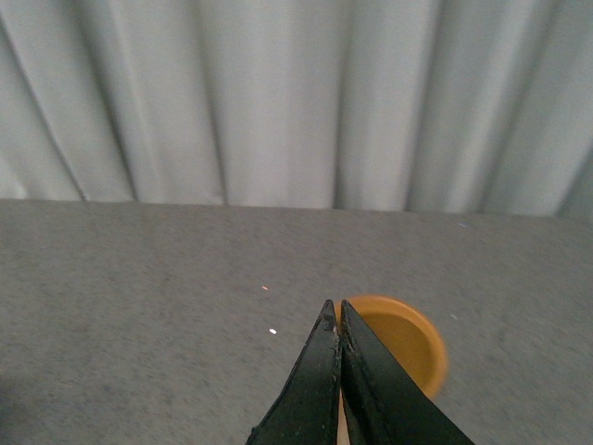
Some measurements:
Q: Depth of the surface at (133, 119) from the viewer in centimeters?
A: 51.0
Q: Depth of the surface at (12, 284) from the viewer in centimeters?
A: 44.6
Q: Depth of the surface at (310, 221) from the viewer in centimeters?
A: 54.5
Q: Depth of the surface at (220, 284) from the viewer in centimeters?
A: 44.5
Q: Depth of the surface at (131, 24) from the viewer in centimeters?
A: 41.3
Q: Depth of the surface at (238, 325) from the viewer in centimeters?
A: 39.7
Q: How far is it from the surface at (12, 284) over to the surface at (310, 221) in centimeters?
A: 38.9
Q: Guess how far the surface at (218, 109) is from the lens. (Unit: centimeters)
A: 51.3
